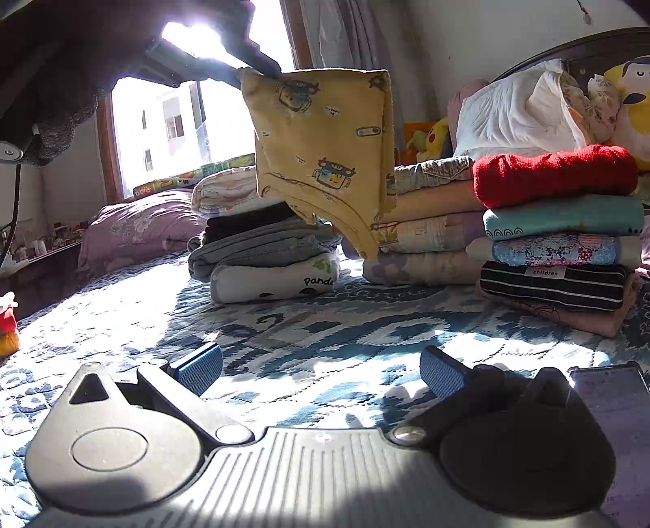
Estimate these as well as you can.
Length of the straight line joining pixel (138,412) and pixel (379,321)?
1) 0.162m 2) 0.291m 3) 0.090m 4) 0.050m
2
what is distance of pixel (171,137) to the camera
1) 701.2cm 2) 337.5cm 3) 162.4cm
3
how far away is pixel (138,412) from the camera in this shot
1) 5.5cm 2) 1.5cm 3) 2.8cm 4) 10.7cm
1
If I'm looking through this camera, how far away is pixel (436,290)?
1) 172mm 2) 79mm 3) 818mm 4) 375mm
4
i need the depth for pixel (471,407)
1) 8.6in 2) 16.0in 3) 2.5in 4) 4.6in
3
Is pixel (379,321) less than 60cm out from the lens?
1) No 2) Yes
2
